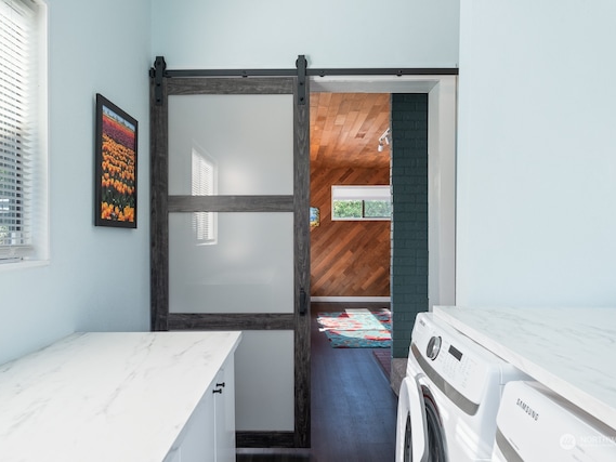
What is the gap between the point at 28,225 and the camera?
1.43m

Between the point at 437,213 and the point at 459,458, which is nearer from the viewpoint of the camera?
the point at 459,458

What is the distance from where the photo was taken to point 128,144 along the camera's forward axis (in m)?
2.16

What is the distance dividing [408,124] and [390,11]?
4.44ft

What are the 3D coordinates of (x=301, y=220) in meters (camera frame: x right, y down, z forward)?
(-0.04, -0.07, 2.54)

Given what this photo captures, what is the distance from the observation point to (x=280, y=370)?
2561 millimetres

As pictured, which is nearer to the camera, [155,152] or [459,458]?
[459,458]

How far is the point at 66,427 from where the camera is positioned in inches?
34.6

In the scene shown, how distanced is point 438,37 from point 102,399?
8.48 ft

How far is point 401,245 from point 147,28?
105 inches

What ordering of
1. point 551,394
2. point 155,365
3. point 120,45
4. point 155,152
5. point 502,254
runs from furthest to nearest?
point 155,152 > point 120,45 > point 502,254 > point 155,365 > point 551,394

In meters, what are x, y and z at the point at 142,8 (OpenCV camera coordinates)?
(-0.96, -1.29, 2.39)

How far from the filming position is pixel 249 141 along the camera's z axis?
8.43 ft

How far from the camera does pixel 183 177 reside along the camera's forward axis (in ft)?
8.39

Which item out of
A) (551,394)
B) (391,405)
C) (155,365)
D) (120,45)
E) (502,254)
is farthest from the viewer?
(391,405)

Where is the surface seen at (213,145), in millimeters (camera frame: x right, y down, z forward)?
(-583, -529, 2570)

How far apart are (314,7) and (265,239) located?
4.77ft

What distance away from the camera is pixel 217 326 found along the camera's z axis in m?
2.56

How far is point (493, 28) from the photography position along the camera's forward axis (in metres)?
1.64

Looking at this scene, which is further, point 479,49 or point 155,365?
point 479,49

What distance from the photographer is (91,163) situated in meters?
1.80

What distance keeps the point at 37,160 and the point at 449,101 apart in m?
2.20

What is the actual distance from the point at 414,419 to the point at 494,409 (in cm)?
36
